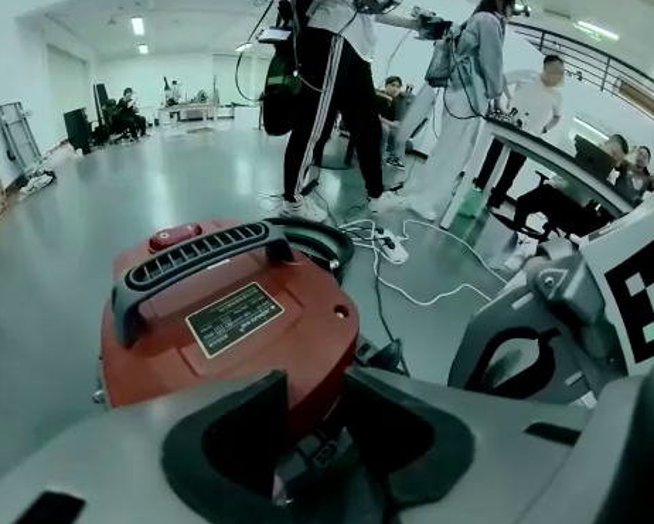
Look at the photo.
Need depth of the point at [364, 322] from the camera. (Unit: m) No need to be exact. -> 0.69 m or so.
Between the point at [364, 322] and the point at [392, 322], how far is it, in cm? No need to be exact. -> roughly 10 cm
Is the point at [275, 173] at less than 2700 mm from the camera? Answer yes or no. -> Yes.
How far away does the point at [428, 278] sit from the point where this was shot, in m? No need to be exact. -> The camera is 0.94 m from the point at [428, 278].
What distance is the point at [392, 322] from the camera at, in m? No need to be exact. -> The point at [392, 322] sits about 0.71 m away.
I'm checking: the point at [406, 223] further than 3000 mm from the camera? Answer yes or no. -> No.
